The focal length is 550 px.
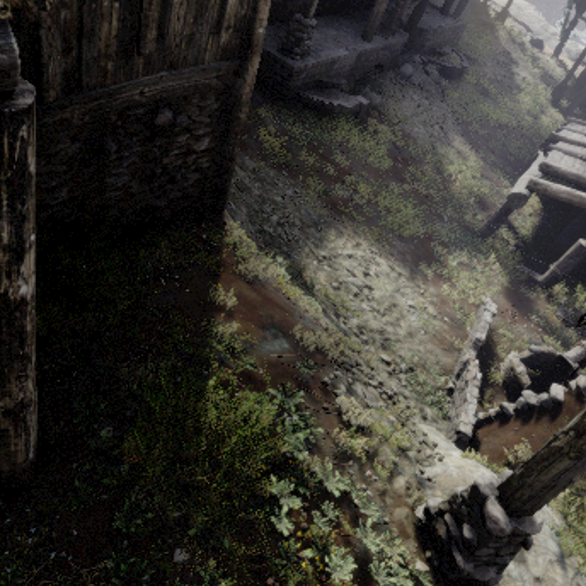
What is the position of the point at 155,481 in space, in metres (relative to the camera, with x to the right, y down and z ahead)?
(-1.30, 1.73, 5.53)

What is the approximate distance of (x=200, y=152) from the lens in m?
8.38

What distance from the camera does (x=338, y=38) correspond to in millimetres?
18615

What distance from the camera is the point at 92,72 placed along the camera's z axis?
576cm

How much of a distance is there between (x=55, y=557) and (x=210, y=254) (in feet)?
14.7

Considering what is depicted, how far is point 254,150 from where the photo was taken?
553 inches

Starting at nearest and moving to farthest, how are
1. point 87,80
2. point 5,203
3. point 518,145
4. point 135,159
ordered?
point 5,203
point 87,80
point 135,159
point 518,145

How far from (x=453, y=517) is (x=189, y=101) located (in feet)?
20.0

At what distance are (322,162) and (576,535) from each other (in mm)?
10646

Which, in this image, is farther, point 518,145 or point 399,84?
point 518,145

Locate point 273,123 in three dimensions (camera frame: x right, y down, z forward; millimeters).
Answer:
(-564, -4960, 15229)

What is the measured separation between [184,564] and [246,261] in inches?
178

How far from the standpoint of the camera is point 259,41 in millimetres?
7529

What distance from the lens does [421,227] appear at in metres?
15.5

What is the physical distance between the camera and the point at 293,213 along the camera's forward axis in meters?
13.3

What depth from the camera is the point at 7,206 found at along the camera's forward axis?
10.8 ft

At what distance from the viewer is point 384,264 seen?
45.1 feet

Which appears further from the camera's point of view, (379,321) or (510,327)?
(510,327)

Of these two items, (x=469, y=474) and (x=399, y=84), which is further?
(x=399, y=84)

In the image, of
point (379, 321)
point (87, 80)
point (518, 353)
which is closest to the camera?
point (87, 80)

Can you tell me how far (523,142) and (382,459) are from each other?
2169 cm

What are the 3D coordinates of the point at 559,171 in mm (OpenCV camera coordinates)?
(8633, -4004, 17121)

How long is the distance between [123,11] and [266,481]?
17.1 feet
